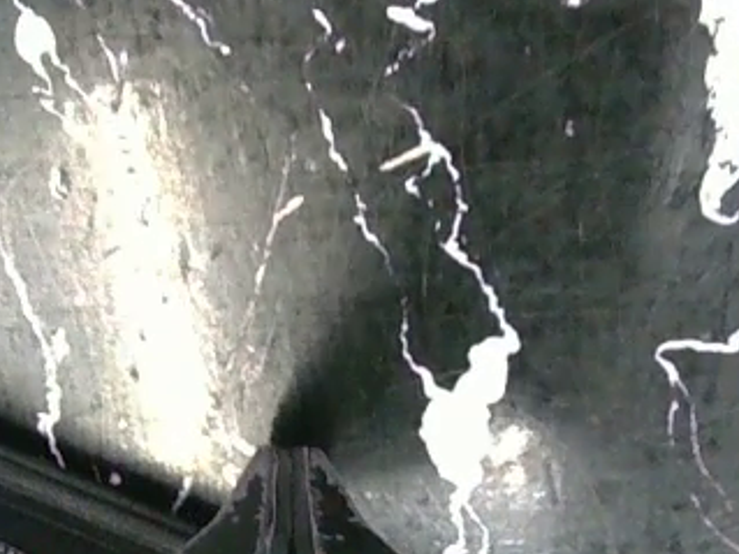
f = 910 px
Which one's nearer, the spot at <40, 15> or the spot at <557, 518>?
=> the spot at <40, 15>
Which one's nearer, the spot at <515, 45> or the spot at <205, 383>?
=> the spot at <515, 45>
Estimate how far the spot at <151, 177> lies from the spot at <47, 492> in the physical scene.
=> 0.060 meters
Depth of the spot at <151, 177> from the viewer?
=> 0.133 meters
In the actual world, the spot at <515, 45> is how far from the spot at <205, 383>?
=> 0.069 meters
